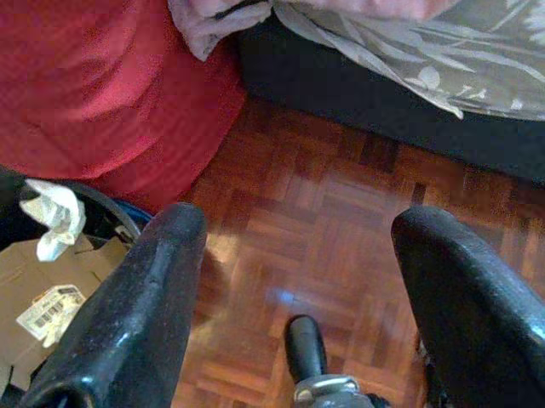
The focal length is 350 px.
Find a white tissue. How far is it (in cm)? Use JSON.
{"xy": [57, 208], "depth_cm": 38.3}
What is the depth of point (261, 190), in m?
0.719
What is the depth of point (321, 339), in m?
0.638
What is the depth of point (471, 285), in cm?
6.6
